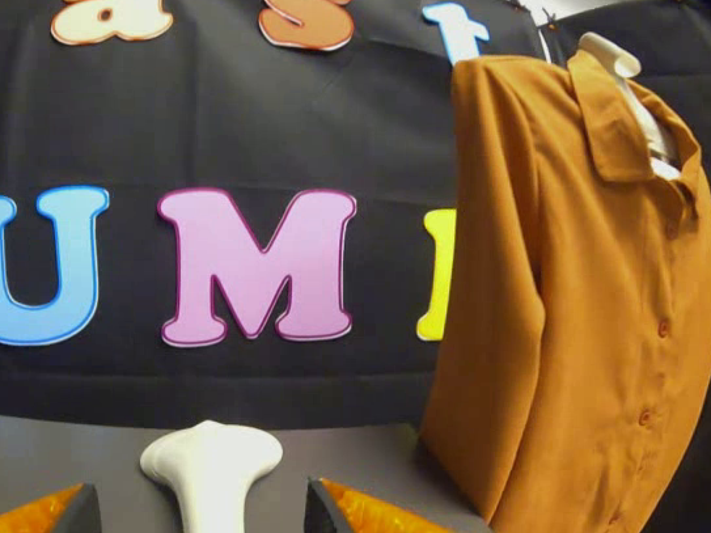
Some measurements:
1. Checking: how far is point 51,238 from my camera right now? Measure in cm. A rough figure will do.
Point 51,238 sits about 61 centimeters away.
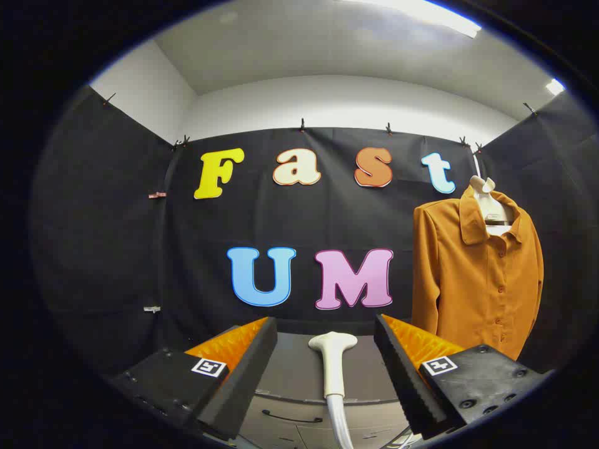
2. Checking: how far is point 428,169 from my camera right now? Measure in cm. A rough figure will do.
Point 428,169 sits about 96 centimeters away.
